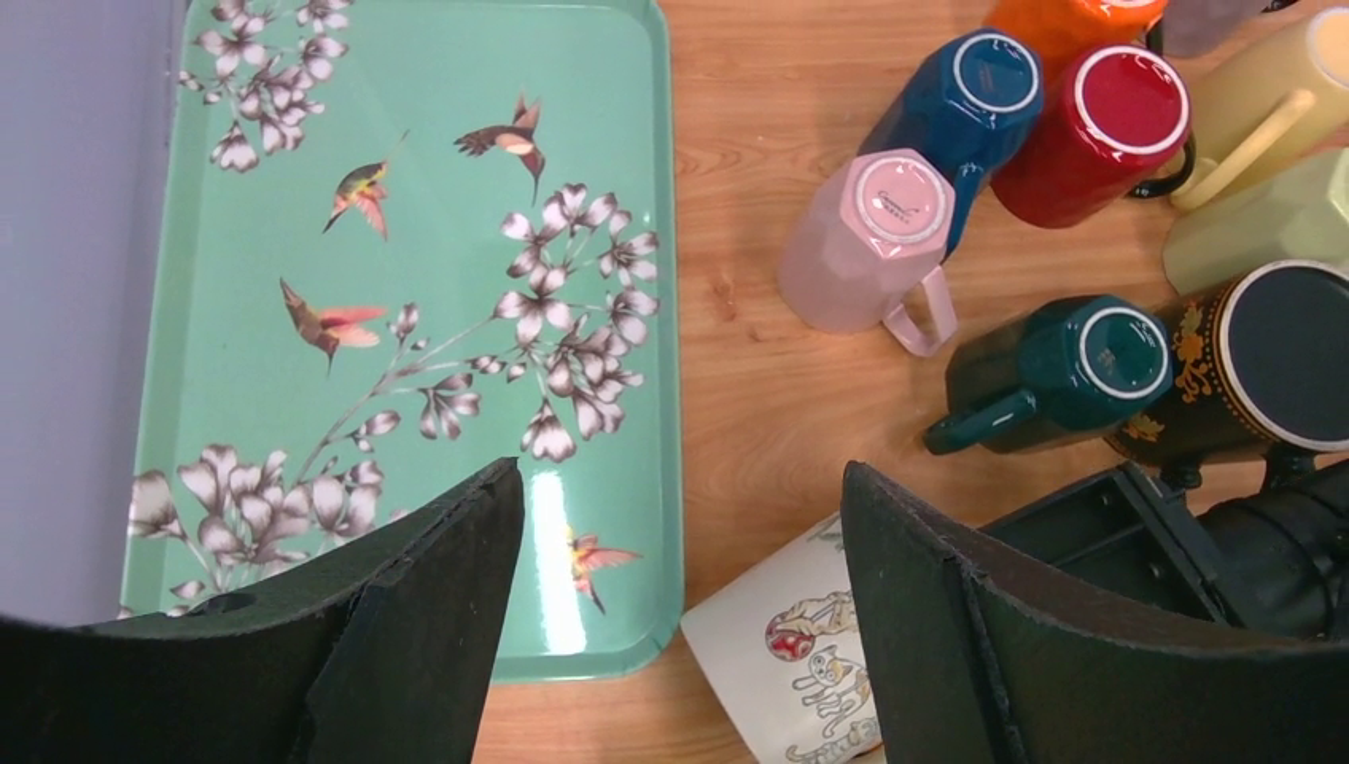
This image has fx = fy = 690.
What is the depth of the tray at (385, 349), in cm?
40.7
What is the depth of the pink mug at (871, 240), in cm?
36.8
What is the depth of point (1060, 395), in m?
0.348
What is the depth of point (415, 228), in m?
0.434
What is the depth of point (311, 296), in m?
0.422
